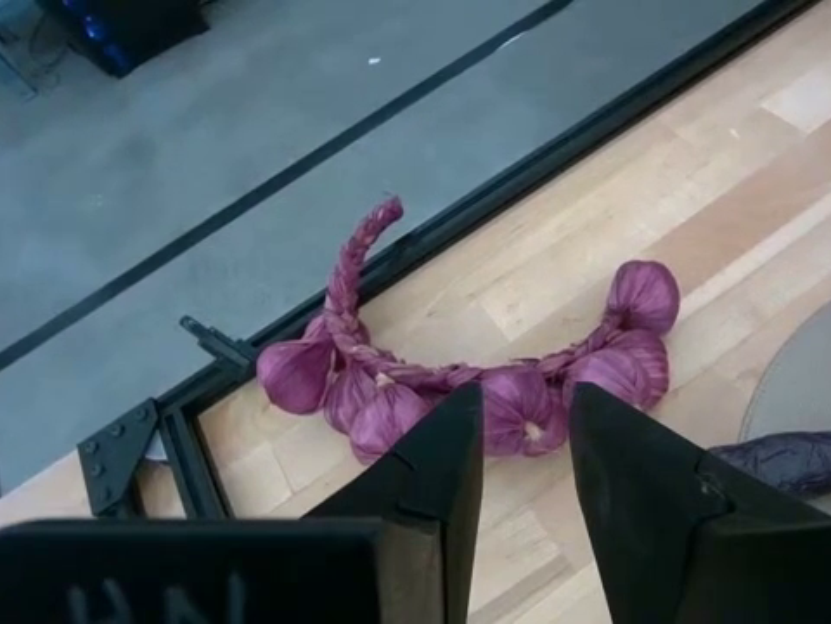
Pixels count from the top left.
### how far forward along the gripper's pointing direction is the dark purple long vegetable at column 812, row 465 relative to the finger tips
About 155 mm.

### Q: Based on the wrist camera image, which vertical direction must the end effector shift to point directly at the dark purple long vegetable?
Shift down.

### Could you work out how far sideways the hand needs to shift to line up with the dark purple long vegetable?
Close to 172 mm to the right.

